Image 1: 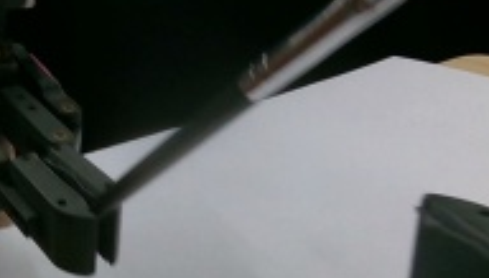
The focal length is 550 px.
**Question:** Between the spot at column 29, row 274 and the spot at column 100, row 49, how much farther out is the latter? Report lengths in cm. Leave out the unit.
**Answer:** 67.6

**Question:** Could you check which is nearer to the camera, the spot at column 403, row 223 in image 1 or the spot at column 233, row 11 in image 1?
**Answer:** spot at column 403, row 223 in image 1

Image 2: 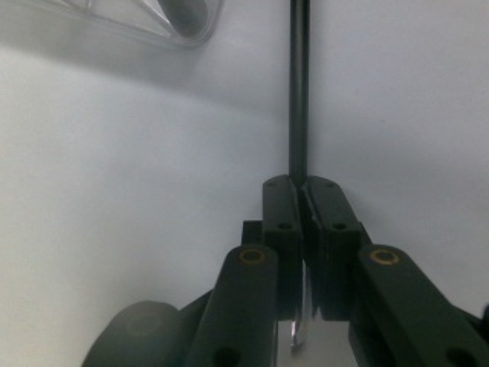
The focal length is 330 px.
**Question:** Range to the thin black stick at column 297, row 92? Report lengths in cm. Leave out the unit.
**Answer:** 10.3

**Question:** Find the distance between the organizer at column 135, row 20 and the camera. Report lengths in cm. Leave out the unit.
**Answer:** 10.9

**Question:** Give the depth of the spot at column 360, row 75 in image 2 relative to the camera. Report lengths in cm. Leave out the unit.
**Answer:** 10.0

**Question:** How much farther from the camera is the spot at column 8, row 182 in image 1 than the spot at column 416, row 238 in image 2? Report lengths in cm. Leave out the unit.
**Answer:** 6.7

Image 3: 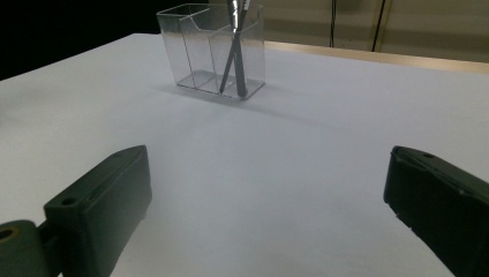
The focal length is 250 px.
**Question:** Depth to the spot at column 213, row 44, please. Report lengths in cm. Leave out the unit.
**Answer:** 29.1

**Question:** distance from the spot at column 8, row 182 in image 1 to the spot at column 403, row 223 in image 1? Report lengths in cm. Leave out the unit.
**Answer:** 24.3

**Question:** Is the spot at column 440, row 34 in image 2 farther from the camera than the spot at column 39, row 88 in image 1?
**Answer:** Nope

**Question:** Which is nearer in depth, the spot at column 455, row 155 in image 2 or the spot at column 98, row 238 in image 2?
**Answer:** spot at column 455, row 155 in image 2

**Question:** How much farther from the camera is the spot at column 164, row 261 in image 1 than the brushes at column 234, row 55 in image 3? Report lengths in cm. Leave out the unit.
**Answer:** 4.6

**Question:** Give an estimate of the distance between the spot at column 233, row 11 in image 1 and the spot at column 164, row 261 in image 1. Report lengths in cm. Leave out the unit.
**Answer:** 81.5

